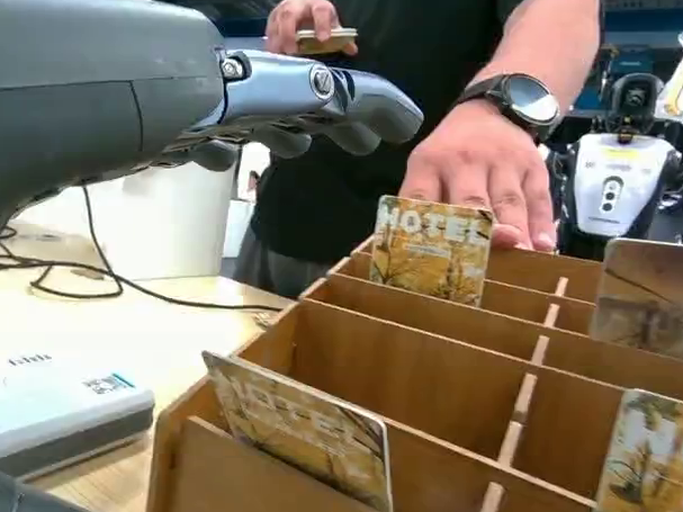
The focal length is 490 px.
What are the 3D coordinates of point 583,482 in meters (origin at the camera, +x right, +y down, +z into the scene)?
(0.079, 0.075, 0.170)

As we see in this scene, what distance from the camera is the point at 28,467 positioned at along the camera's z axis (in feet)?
0.638

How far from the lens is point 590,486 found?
6.65 inches

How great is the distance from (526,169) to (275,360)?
20.7 centimetres

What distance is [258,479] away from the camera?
0.131 m

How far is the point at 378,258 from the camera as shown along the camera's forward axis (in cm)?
23.5

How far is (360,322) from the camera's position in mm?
200

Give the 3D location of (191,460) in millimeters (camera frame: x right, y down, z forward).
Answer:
(-45, 61, 141)

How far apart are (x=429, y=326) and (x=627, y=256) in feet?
0.251

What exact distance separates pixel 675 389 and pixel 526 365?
5.1 centimetres

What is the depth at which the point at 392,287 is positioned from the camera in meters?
0.220

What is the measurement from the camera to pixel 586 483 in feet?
0.555

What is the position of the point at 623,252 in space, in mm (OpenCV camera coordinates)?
(93, -1, 174)

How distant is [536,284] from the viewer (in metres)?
0.248

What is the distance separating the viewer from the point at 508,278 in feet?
0.829
